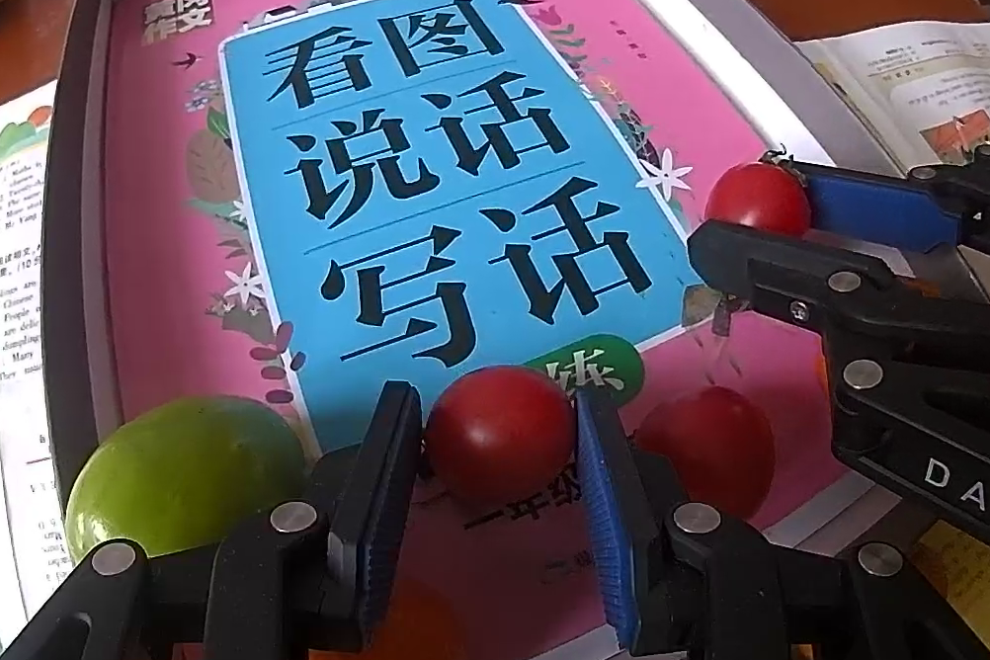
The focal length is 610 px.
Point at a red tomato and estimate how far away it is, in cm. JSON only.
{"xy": [501, 431], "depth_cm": 11.3}
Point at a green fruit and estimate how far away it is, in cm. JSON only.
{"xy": [194, 466], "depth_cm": 9.0}
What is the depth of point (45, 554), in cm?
11.6
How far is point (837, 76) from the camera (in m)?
0.237
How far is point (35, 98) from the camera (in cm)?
20.5
